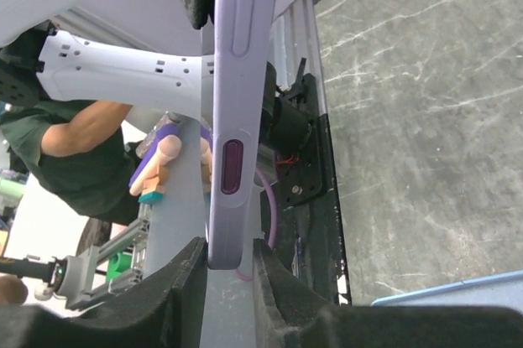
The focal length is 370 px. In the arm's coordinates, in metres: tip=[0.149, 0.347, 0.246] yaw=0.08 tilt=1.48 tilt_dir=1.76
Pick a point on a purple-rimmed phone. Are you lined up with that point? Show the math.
Purple-rimmed phone: pixel (243, 16)
Spot straight below the gripper: (470, 328)
Error right in the picture ~ 0.075 m (as if seen from straight overhead; perspective puts the point's pixel left of the landing spot)
Error up in the picture ~ 0.009 m
Picture right, in the arm's axes = (cos(yaw), sin(yaw)) = (cos(0.08), sin(0.08)) = (0.997, 0.080)
Picture up, in the arm's axes = (-sin(yaw), cos(yaw)) = (-0.080, 0.997)
Move = error right * picture right + error up * picture up = 0.075 * (0.997, 0.080) + 0.009 * (-0.080, 0.997) = (0.074, 0.015) m
Goal = tip + move = (0.149, 0.347) + (0.074, 0.015) = (0.223, 0.362) m
Length of the move = sqrt(0.074**2 + 0.015**2) = 0.076 m
Lined up (within 0.02 m)? 0.076 >= 0.02, so no
